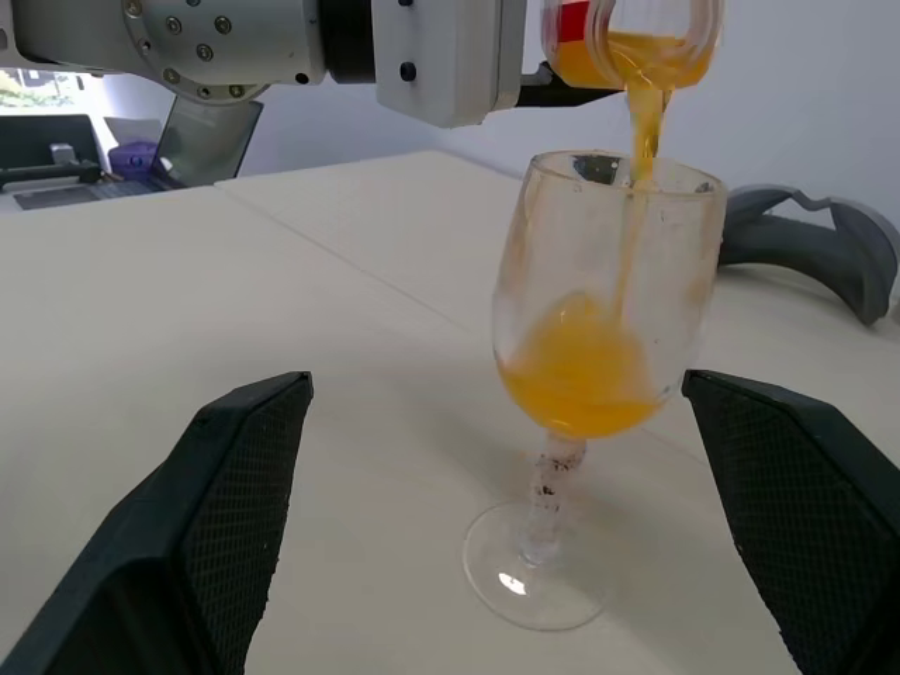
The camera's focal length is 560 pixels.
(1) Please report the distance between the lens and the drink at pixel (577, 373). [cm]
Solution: The camera sees the drink at pixel (577, 373) at a depth of 17.2 centimetres.
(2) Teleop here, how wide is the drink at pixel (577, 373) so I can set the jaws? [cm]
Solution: The width across the drink at pixel (577, 373) works out to 4.3 centimetres.
